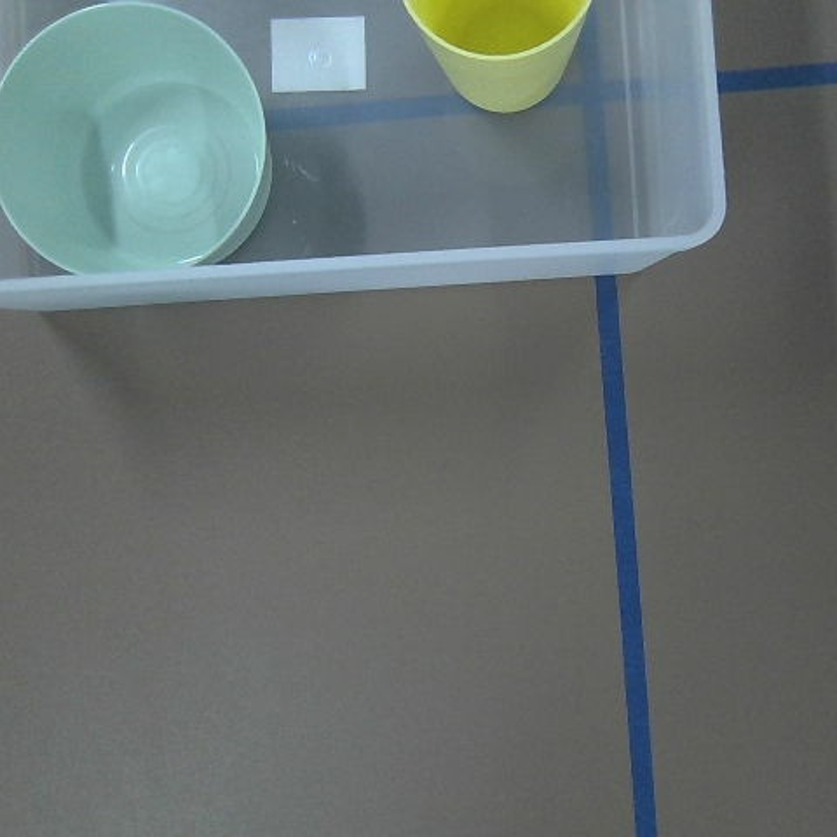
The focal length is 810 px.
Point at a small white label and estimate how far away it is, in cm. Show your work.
Location: (319, 51)
Edges: (270, 56), (364, 53)
Size in pixels = √((364 − 270)² + (56 − 53)²) = 94 px
True size ≈ 4.5 cm
Distance from the camera = focal length × true size / size in pixels = 810 × 4.5 / 94 = 38.8 cm
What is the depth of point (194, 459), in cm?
38.4
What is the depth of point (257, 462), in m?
0.383
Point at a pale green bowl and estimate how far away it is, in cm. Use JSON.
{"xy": [128, 140], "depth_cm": 38.1}
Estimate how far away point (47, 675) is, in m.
0.387
